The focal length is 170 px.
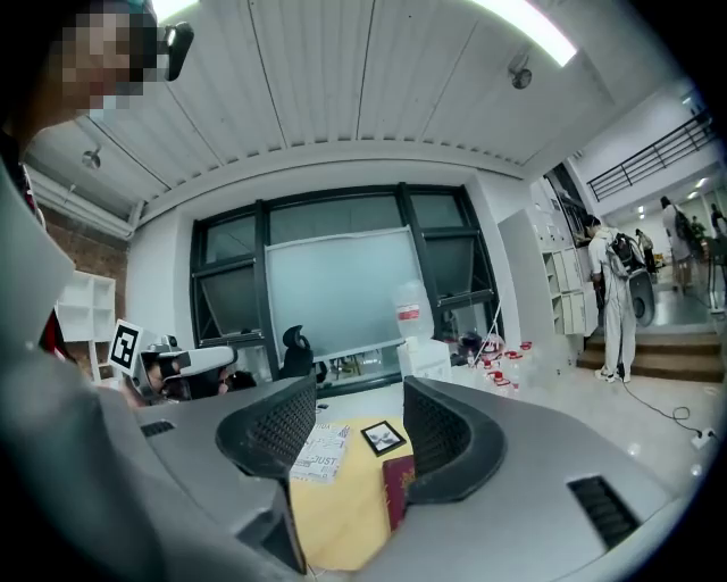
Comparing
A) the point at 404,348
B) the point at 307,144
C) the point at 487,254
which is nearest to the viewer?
the point at 404,348

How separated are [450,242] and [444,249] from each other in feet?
0.41

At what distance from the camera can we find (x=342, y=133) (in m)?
1.34

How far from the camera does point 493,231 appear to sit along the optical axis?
1.66m

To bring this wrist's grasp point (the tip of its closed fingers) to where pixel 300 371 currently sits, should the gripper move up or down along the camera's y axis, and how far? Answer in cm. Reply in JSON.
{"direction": "down", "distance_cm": 47.2}

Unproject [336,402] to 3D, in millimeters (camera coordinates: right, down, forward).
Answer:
(-209, 1010, 1423)

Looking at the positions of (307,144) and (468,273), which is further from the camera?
(468,273)

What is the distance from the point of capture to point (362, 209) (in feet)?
6.39

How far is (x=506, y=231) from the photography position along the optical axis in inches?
58.77

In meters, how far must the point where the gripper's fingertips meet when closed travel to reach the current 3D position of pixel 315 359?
1.70

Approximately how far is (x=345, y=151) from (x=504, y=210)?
199.6 centimetres

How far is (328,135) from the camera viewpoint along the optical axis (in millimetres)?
1340

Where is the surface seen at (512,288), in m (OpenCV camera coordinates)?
(1.693, -0.056, 1.534)

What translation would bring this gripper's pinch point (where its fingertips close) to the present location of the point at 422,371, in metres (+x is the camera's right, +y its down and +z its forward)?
(0.429, 0.474, 0.964)

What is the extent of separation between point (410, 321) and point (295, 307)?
1124 mm

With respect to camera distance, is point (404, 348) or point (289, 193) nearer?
point (404, 348)

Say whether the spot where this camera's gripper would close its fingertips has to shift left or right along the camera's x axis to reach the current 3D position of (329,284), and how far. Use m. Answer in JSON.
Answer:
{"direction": "left", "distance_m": 0.295}

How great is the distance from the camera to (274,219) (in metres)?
1.84

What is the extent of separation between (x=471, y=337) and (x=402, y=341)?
1.00m

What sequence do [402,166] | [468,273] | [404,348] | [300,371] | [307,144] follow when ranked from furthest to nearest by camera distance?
[468,273] > [402,166] > [307,144] > [404,348] > [300,371]

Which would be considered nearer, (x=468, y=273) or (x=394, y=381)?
(x=394, y=381)

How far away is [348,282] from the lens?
1.75 metres

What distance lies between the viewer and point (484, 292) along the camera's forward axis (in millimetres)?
1787

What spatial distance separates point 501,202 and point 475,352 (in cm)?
185.3

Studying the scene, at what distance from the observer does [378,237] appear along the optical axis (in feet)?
6.04

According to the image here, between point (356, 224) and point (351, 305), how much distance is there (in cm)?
93.8

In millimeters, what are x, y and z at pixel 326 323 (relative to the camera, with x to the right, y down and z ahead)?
(-330, 302, 1691)
